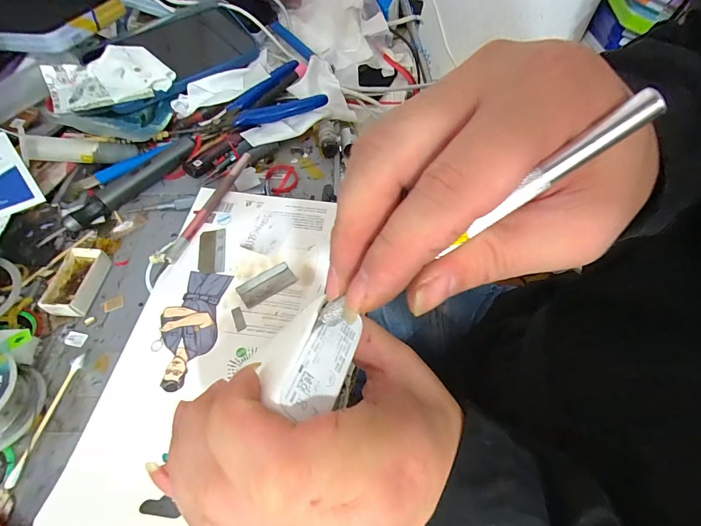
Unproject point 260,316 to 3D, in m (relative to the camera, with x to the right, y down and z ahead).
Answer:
(-0.061, 0.036, 0.238)

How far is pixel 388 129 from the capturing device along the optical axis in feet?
0.370

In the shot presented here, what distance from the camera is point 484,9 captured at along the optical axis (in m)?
0.853

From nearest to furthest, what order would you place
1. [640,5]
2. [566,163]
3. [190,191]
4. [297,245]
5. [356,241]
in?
[566,163] → [356,241] → [297,245] → [190,191] → [640,5]

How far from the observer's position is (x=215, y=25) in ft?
1.260

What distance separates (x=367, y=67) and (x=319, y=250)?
270mm

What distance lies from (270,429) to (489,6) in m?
1.061

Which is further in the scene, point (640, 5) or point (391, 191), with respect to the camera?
point (640, 5)

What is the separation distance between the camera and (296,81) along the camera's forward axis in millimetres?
369

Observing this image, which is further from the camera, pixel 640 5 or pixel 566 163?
pixel 640 5

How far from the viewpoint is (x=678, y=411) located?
211 millimetres

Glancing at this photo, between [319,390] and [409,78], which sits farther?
[409,78]

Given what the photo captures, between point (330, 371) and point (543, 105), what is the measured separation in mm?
108

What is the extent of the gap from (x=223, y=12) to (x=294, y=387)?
1.419ft

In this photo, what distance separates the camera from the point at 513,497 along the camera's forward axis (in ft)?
0.458

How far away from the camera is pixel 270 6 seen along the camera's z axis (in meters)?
0.426

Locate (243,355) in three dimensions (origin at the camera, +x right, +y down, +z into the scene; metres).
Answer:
(-0.068, 0.059, 0.225)

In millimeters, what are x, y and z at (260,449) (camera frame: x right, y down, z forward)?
(-24, 51, 96)

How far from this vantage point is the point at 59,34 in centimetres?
32.9

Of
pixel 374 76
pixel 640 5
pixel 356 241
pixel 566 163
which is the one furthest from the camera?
pixel 640 5

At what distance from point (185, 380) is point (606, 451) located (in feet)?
0.850

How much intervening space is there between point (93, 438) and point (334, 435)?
175mm

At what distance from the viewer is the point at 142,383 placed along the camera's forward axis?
21.5 centimetres
